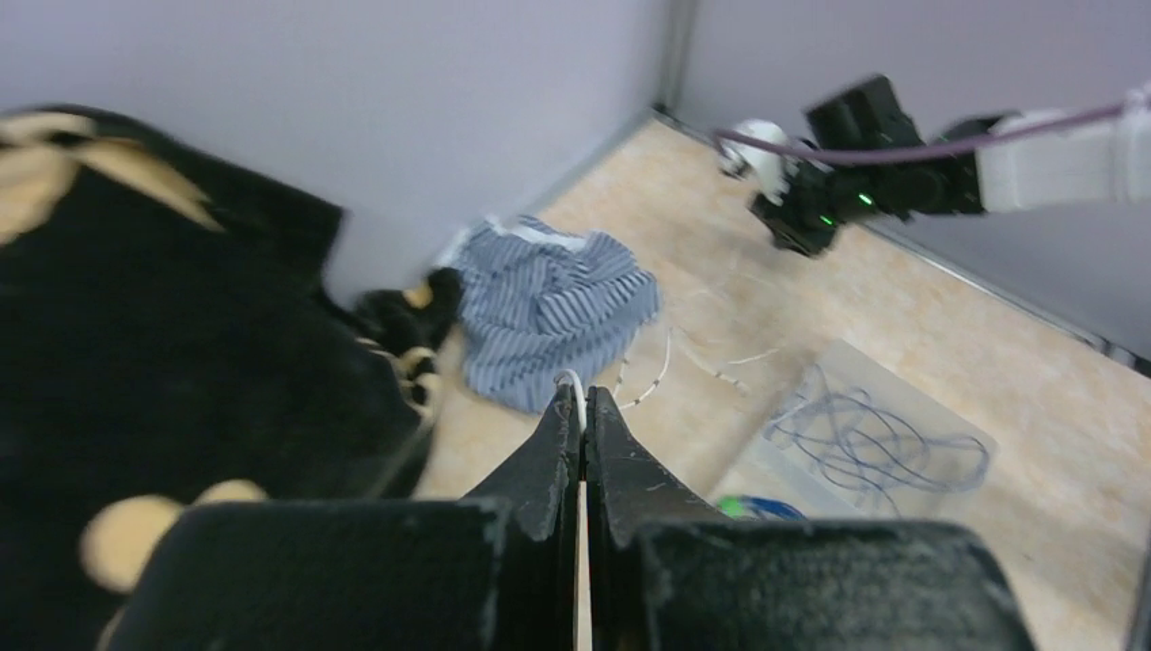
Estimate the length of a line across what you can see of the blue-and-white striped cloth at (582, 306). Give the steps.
Real size ≈ 21.3 cm
Opposite edges: (462, 324), (658, 296)
Apparent size = √((658 - 462)² + (324 - 296)²) = 198 px
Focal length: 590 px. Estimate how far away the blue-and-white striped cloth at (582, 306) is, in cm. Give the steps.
Distance from the camera = focal length × real size / apparent size = 590 × 21.3 / 198 = 63.5 cm
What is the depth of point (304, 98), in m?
0.45
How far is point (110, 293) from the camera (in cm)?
30.9
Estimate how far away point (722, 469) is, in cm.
55.7
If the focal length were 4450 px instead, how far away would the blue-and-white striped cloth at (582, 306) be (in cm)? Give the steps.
Distance from the camera = focal length × real size / apparent size = 4450 × 21.3 / 198 = 478.7 cm
